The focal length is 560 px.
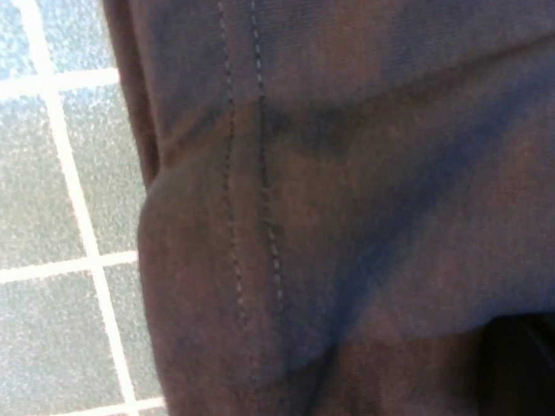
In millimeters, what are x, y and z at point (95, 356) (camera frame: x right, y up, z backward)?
(-43, -35, -136)

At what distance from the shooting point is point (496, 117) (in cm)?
10.2

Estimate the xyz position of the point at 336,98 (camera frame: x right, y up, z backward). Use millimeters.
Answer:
(11, 21, -107)

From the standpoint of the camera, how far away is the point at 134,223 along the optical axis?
0.126m

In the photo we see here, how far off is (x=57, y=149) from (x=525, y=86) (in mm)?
93

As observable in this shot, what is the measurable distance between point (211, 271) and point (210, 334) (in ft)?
0.039

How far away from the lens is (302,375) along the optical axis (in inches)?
4.24

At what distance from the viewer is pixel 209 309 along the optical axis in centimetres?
10.5

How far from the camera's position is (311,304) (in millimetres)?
105

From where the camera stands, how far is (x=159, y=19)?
107 mm

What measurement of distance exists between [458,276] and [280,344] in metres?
0.036

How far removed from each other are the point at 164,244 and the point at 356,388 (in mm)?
46

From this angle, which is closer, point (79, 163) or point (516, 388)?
point (516, 388)

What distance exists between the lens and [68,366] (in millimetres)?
136

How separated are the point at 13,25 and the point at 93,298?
0.059m

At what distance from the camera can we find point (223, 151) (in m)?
0.107

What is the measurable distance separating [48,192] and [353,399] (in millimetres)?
76

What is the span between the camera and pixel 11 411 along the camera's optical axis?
0.457 feet

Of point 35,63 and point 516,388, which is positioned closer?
point 516,388

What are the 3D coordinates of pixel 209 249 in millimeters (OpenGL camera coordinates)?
(-12, -8, -104)
